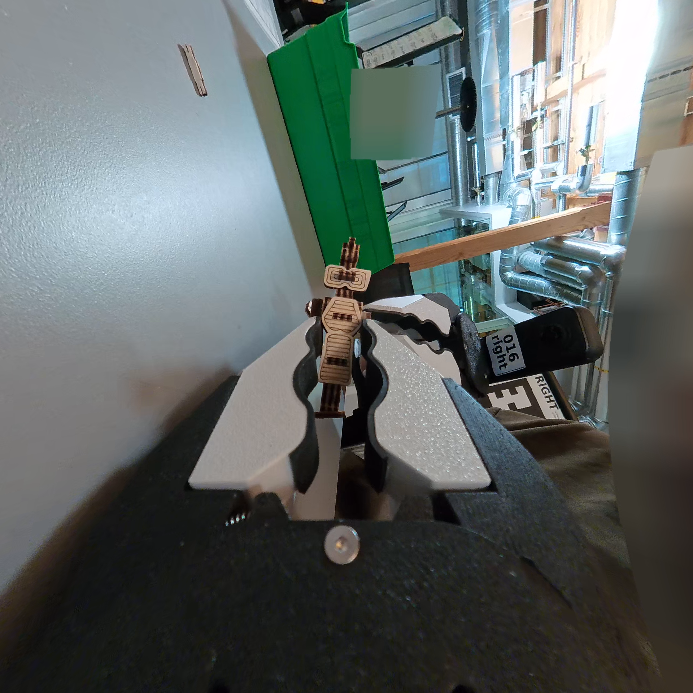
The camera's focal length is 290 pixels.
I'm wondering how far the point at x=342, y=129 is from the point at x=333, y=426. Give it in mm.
355
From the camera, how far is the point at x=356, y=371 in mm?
217
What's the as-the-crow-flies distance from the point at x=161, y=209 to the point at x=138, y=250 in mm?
26
